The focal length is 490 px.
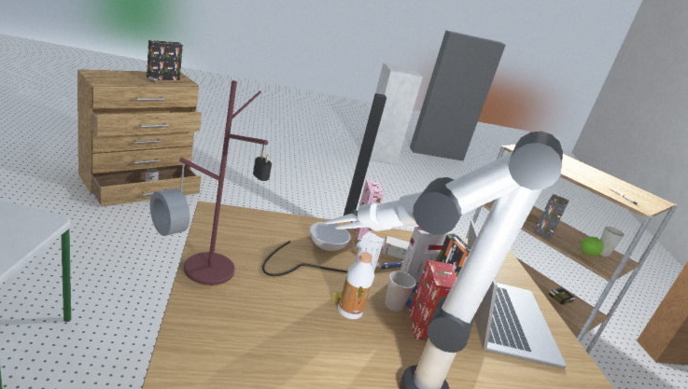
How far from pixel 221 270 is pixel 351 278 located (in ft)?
1.12

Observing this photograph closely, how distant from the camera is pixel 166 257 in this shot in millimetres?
2384

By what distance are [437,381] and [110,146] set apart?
2.30 meters

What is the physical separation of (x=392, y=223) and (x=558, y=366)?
0.67m

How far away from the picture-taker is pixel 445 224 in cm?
83.0

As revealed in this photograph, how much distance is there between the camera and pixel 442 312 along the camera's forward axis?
3.123 ft

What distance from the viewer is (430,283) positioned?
46.56 inches

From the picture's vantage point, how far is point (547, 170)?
77.7cm

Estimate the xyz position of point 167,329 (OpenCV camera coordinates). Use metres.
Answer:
(-0.384, 0.295, 1.054)

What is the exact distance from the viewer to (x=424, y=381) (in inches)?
40.07

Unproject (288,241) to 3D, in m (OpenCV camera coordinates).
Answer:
(-0.165, 0.140, 1.467)

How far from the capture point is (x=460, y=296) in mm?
923

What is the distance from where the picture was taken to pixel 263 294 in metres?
1.23

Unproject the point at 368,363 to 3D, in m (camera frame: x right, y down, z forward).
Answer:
(0.054, 0.380, 1.109)

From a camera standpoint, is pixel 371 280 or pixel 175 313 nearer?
pixel 175 313

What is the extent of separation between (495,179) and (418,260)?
0.63m

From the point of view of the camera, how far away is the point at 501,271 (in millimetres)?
1610

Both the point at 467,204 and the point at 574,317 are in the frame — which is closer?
the point at 467,204

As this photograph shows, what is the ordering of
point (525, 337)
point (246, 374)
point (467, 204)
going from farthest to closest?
1. point (525, 337)
2. point (246, 374)
3. point (467, 204)

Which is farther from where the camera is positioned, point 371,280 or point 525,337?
point 525,337

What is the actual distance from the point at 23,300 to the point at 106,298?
0.31 meters

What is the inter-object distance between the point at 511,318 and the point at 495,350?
6.41 inches

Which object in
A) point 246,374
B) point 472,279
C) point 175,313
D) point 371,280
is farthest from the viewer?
point 371,280
